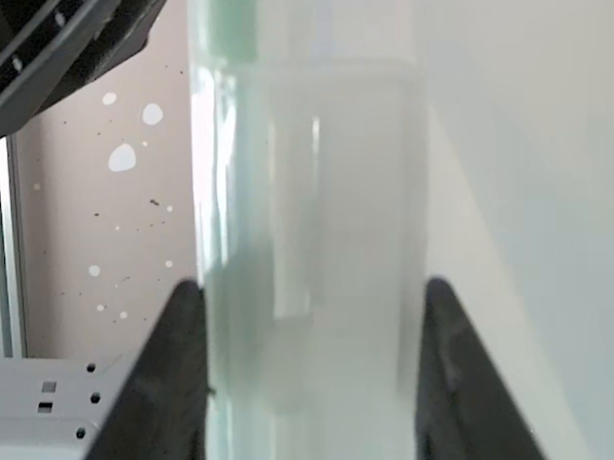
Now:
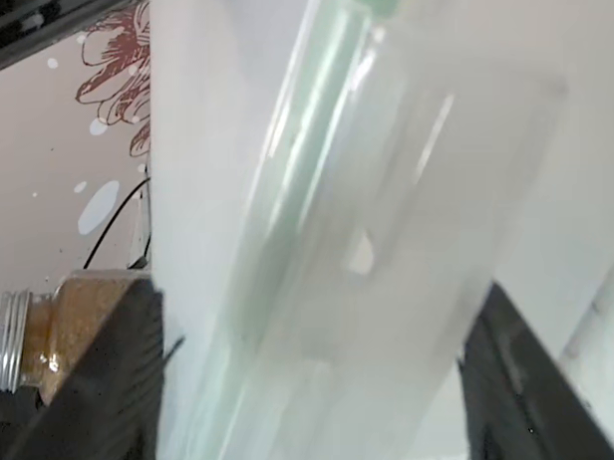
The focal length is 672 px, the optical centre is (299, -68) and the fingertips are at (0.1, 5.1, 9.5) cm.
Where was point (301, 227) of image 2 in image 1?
[227, 257]
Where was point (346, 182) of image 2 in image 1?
[251, 214]
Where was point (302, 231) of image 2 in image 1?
[229, 260]
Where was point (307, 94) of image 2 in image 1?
[206, 141]
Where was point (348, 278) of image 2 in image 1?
[283, 298]
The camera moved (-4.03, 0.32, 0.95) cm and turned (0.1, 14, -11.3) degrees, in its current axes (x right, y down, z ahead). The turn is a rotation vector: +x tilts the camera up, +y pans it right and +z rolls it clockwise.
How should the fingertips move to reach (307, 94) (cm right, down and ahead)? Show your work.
Match in image 1: (206, 141)
Lens distortion: small
With the camera's turn undone = (206, 141) rotated by (-0.1, -14, 11.3) degrees = (-14, 117)
Disparity in x = -14 - 307 = -321 px
Pixels from centre = -14 - 299 = -313 px
Depth = (focal length × move right - pixels from centre × move ahead) / disparity = (672 × (-4.03) - (-313) × 0.95) / (-321) = (-2708.16 - (-297.35)) / (-321) = -2410.81 / (-321) = 7.5 cm
Right of the camera = (x - centre x) × depth / focal length = (307 - 299) × 7.5 / 672 = 0.1 cm
Down from the camera = (y - centre y) × depth / focal length = (94 - (-68)) × 7.5 / 672 = 1.8 cm
From the fingertips = (right, down, depth) - fingertips = (0.1, 1.8, 7.5) - (0.1, 5.1, 9.5) = (0.0, -3.3, -2.0) cm
Between the fingers? no
